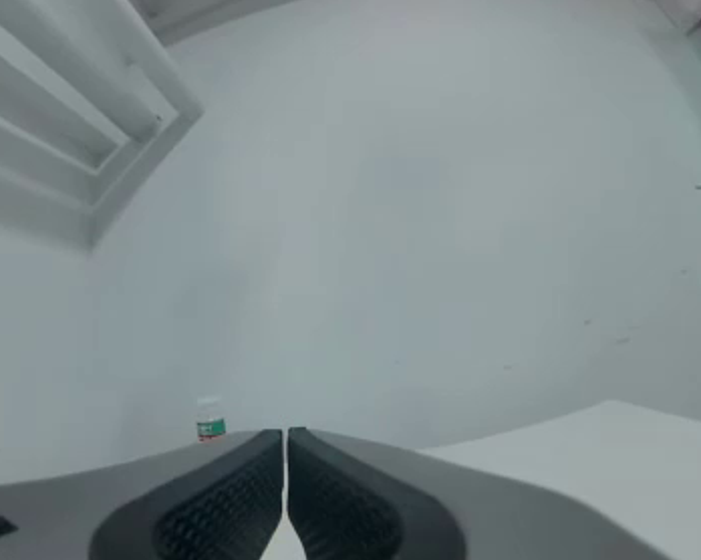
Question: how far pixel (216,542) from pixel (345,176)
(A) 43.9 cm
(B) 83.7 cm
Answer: (B) 83.7 cm

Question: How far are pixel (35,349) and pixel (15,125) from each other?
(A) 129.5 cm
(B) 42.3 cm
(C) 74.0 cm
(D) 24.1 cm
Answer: (C) 74.0 cm

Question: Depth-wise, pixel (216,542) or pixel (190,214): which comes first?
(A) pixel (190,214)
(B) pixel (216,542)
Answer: (B) pixel (216,542)

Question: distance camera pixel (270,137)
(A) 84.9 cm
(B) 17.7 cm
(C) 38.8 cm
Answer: (A) 84.9 cm

